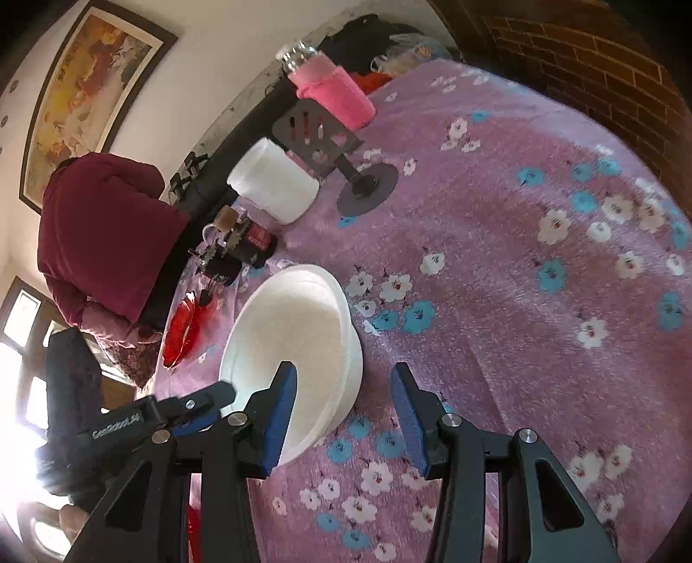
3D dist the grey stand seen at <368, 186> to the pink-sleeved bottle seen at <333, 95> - 18.3 cm
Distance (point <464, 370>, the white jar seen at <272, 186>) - 29.7 cm
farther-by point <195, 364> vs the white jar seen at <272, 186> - 7.6 cm
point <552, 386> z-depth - 10.5 cm
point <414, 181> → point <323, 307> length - 15.0 cm
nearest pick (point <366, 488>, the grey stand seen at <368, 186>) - Point <366, 488>
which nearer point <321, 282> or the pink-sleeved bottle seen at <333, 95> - Point <321, 282>
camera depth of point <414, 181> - 23.4 cm
